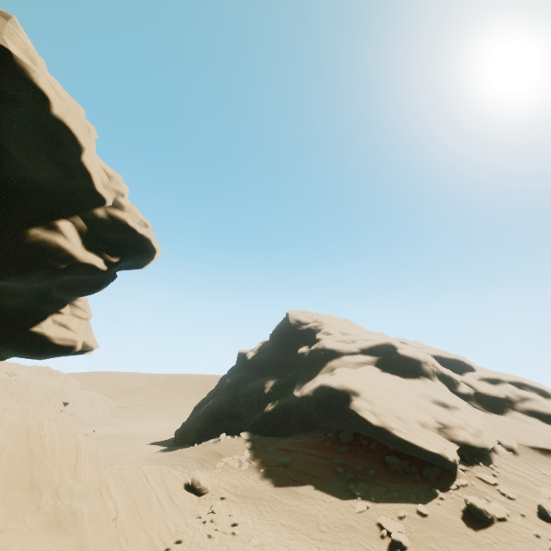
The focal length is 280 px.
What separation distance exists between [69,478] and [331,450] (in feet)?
62.0

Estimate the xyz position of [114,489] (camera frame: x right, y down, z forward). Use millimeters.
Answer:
(-9521, 12619, 16250)

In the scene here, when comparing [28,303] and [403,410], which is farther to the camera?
[403,410]

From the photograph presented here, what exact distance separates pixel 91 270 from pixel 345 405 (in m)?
23.7

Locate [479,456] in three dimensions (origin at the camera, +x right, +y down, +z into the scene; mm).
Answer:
(15899, 14092, 21422)

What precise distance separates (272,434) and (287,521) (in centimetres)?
1671

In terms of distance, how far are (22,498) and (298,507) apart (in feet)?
48.9

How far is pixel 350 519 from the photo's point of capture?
16.0 metres

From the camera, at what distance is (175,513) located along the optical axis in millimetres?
17203

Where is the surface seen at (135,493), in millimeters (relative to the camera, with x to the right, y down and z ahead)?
(-8561, 13356, 16859)

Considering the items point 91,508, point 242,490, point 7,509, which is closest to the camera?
point 7,509

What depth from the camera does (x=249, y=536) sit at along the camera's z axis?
15.2 meters

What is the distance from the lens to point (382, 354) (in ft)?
109

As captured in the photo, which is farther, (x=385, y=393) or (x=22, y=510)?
(x=385, y=393)

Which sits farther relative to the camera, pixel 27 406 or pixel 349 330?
pixel 349 330

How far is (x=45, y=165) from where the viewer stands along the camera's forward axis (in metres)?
6.95

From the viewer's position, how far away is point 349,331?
140ft

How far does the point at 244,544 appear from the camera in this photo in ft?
47.4

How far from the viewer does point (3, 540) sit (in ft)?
20.5

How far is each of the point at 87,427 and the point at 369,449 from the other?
64.2m

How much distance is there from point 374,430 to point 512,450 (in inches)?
494

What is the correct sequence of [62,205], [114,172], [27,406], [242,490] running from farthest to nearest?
[27,406] → [242,490] → [114,172] → [62,205]

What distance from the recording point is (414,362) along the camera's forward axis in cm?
3114
